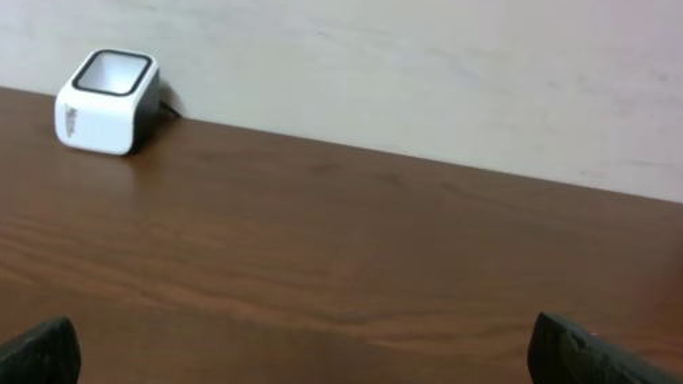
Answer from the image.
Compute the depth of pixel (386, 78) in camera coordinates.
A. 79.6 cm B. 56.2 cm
B. 56.2 cm
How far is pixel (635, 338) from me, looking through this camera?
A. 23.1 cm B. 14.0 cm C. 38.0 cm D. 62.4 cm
C. 38.0 cm
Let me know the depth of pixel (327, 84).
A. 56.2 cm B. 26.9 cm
A. 56.2 cm
